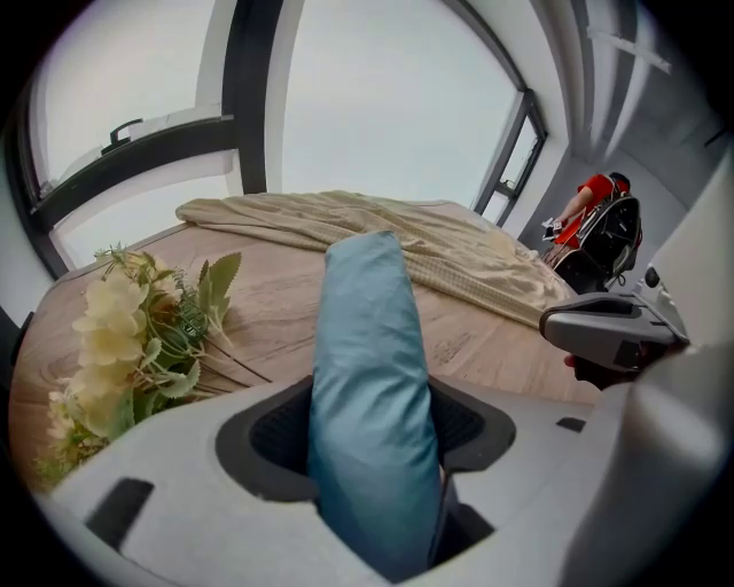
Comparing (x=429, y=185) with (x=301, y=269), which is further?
(x=429, y=185)

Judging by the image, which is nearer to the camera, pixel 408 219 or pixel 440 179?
pixel 408 219

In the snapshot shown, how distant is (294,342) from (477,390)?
127mm

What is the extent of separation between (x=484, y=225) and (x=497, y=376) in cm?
50.8

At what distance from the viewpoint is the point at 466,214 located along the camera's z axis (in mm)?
506

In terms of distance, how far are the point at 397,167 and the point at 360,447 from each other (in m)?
0.984

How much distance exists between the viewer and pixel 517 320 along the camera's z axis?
0.196 metres

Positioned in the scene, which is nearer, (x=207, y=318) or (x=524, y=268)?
(x=207, y=318)

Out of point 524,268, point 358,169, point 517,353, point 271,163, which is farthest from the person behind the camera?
point 358,169

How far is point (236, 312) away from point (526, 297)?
0.412 m

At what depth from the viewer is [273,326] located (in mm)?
132

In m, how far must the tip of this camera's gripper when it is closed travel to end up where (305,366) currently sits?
0.052

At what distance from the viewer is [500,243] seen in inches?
15.03

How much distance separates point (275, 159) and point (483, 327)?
73.3cm

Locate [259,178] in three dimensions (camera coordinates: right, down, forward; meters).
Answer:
(-0.330, -0.352, 0.430)

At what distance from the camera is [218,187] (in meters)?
0.419

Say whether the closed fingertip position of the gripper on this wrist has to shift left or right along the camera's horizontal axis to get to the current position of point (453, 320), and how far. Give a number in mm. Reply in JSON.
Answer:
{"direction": "right", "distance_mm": 87}

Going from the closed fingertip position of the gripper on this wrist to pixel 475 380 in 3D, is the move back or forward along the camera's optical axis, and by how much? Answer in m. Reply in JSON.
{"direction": "forward", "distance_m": 0.021}

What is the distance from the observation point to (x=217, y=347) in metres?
0.105

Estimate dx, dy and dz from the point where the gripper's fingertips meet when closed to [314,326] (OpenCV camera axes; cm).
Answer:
(-5.1, -2.5, 3.0)

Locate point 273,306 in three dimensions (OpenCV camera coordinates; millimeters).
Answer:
(-84, 14, 145)

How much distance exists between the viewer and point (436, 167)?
2.819 feet

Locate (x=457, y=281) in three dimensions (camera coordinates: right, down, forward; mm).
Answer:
(118, -13, 212)

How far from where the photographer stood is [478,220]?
0.498 m

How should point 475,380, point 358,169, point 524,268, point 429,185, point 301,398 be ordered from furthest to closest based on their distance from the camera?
point 429,185, point 358,169, point 524,268, point 475,380, point 301,398

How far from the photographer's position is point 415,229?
0.988 ft

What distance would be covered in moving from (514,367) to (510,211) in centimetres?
255.0
